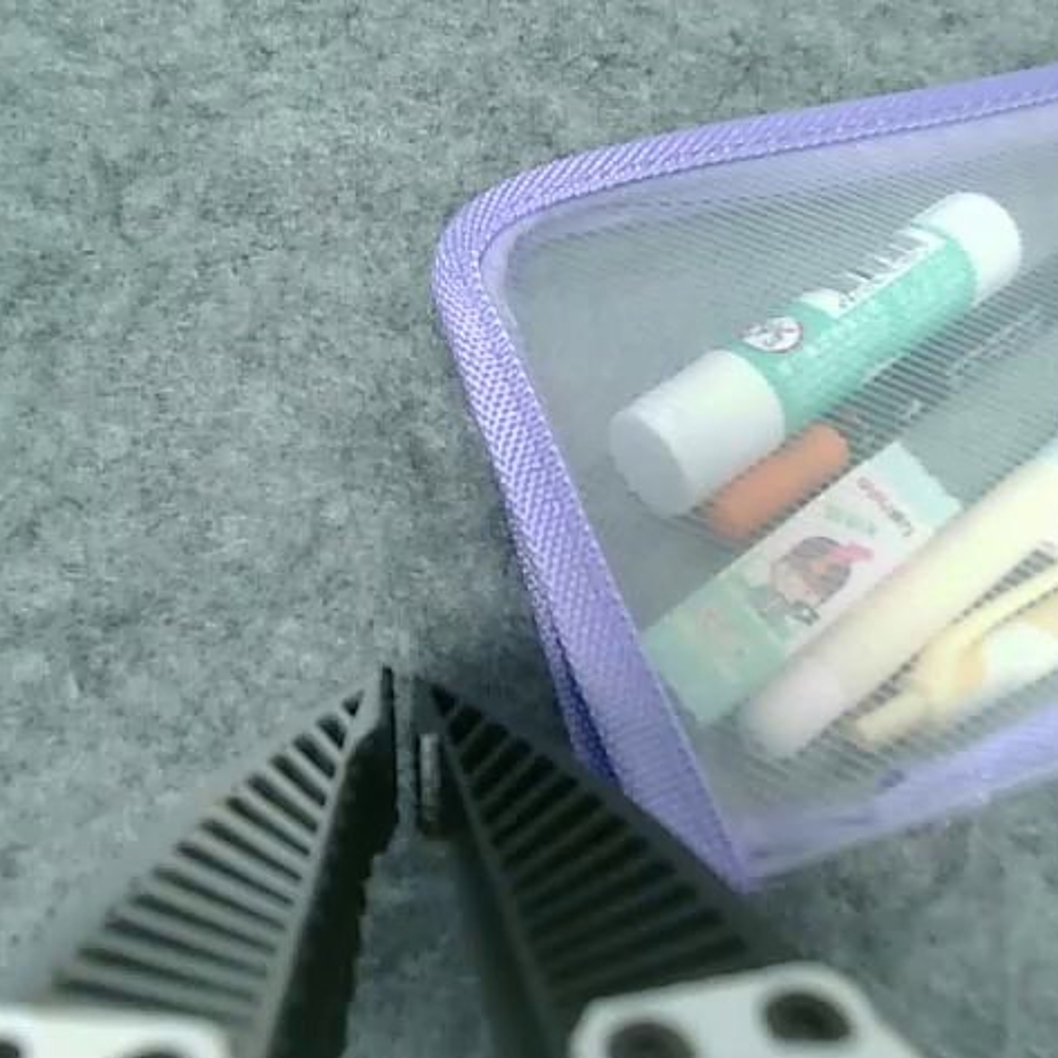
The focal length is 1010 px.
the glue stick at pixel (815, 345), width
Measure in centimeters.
The breadth of the glue stick at pixel (815, 345) is about 2.0 centimeters.
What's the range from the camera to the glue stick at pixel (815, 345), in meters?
The depth of the glue stick at pixel (815, 345) is 0.183 meters.
